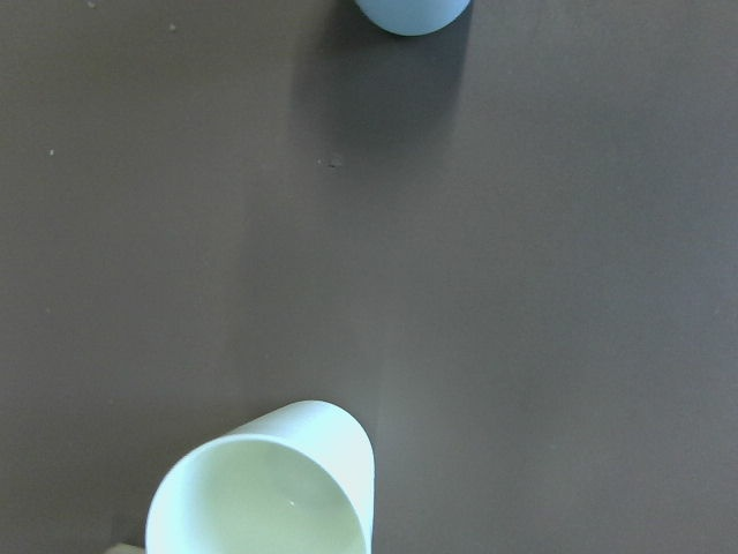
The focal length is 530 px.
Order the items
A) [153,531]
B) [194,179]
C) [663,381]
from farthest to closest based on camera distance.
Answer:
[194,179]
[663,381]
[153,531]

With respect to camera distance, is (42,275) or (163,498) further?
(42,275)

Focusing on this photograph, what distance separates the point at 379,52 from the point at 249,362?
160mm

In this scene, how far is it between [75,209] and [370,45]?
169mm

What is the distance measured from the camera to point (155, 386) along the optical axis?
0.268m

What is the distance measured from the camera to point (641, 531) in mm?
235

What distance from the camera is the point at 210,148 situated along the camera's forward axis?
0.260 m

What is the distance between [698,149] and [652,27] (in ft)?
0.185

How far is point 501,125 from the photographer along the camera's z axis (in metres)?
0.240

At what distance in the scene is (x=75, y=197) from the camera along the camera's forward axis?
0.890 ft

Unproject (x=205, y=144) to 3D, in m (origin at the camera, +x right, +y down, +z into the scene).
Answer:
(-0.080, -0.064, 0.260)

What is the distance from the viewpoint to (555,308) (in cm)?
23.8

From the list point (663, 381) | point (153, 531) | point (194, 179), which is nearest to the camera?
point (153, 531)

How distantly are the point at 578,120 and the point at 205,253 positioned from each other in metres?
0.184

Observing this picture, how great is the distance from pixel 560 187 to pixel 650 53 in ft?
0.223

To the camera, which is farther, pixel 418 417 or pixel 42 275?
pixel 42 275

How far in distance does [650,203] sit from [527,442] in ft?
0.390

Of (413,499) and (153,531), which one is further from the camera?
(413,499)

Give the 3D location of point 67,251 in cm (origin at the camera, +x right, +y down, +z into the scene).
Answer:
(-15.5, -1.2, 27.3)

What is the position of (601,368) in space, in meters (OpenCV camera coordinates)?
(0.102, 0.041, 0.236)

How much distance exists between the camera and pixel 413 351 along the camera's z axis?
0.248 metres

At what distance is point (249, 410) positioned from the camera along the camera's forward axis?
0.260 metres

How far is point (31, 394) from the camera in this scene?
10.96 inches
